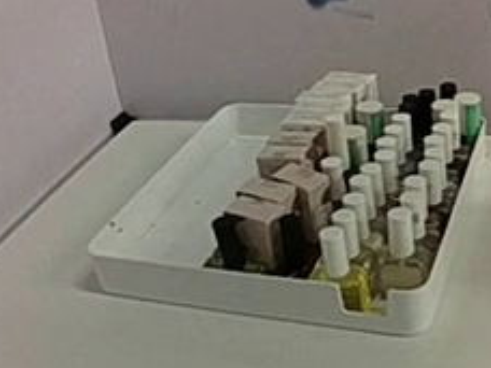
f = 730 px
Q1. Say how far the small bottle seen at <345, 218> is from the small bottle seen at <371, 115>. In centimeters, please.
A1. 16.3

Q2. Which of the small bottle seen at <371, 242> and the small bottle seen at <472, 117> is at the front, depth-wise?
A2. small bottle seen at <371, 242>

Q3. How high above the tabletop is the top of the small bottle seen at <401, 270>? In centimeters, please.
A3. 6.7

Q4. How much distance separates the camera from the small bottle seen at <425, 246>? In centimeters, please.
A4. 49.8

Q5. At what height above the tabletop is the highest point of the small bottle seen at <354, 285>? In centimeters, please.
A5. 6.8

